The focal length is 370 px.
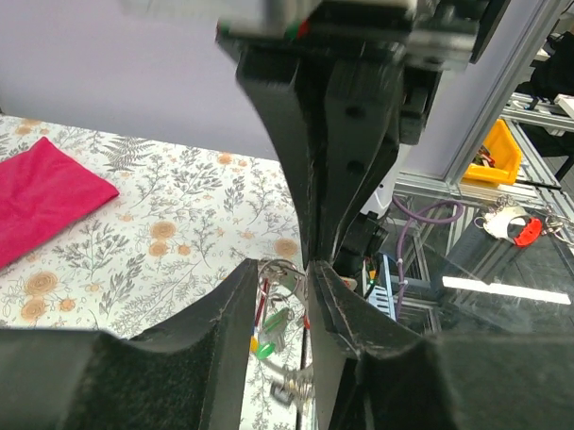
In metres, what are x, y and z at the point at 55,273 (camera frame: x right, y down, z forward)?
(-0.328, 0.083, 0.515)

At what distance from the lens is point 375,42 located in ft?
0.344

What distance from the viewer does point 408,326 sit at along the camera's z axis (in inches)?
21.07

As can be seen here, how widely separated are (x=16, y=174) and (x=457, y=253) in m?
0.785

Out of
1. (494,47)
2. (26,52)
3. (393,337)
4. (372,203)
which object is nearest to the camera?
(393,337)

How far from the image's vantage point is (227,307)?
0.297 feet

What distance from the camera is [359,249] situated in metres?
0.481

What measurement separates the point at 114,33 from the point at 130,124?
0.192 meters

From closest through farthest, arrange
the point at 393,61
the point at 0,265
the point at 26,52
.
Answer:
1. the point at 393,61
2. the point at 0,265
3. the point at 26,52

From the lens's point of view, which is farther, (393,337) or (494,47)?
(494,47)

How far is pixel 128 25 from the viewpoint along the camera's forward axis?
0.678 meters

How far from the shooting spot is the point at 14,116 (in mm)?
828

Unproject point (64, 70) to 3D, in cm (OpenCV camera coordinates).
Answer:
(-45.3, -29.5, 74.8)

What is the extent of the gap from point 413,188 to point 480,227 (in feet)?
0.503

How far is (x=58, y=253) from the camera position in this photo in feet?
1.773

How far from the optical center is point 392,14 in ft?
0.339

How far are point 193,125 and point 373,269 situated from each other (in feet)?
1.613

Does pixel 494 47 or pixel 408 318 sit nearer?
pixel 408 318

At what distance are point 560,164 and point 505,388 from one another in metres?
1.993

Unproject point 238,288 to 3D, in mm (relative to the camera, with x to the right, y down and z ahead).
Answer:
(-14, 21, 107)

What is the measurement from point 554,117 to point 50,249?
137.5 cm

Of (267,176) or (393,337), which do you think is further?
(267,176)

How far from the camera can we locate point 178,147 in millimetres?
771
